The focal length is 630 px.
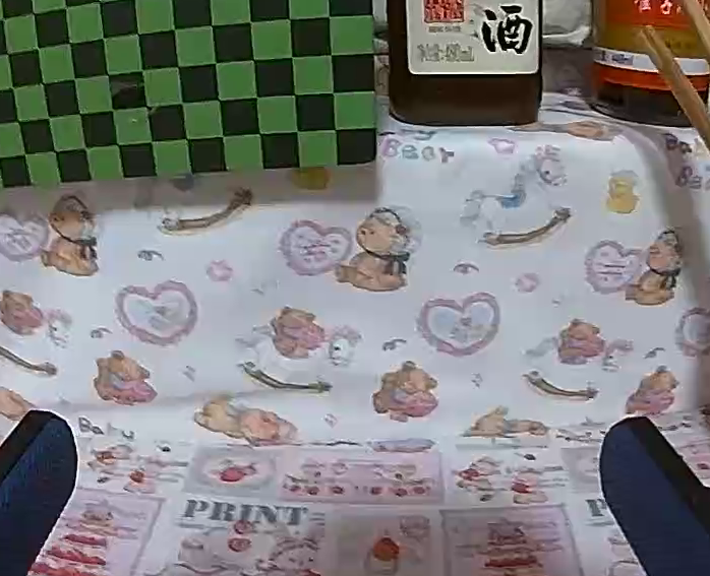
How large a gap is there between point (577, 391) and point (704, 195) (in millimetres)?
113

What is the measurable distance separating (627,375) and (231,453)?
199 mm

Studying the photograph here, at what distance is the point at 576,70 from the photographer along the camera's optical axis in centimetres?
30.0

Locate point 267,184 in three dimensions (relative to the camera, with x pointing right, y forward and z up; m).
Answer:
(-0.035, 0.241, 0.041)

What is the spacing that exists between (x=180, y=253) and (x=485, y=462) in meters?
0.17

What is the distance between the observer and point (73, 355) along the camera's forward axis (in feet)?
0.90

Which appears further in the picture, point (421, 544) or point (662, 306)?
point (662, 306)

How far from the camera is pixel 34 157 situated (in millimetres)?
212

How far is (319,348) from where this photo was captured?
27.8 centimetres

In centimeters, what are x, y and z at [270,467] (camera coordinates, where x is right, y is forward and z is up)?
(-3.9, 28.4, -8.5)

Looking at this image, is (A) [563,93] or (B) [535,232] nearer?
(B) [535,232]

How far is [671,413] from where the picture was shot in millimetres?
301

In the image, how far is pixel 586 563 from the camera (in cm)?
22.0

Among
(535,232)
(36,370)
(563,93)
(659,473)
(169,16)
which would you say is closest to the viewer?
(659,473)

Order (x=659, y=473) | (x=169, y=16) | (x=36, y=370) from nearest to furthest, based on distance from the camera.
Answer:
(x=659, y=473) → (x=169, y=16) → (x=36, y=370)

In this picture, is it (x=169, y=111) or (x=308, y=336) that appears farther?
(x=308, y=336)

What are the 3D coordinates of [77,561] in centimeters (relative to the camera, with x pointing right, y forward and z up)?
(-11.3, 22.4, -11.6)

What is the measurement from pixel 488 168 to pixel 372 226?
53mm

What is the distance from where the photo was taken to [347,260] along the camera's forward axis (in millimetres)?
259

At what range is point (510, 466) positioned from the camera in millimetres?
279

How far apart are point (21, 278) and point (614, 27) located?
301 millimetres

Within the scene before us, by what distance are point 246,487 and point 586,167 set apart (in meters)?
0.20

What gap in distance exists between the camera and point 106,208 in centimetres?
24.3
